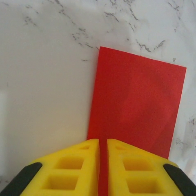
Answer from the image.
[request] In this picture, how far from the camera is the paper at (138, 98)? Use cm. Round it. Answer in a sentence.
[reply] The paper at (138, 98) sits 11 cm from the camera.
[request] Gripper aimed at the paper at (138, 98), within 2 cm? Write 1 for yes and 0 for no.
[reply] 0
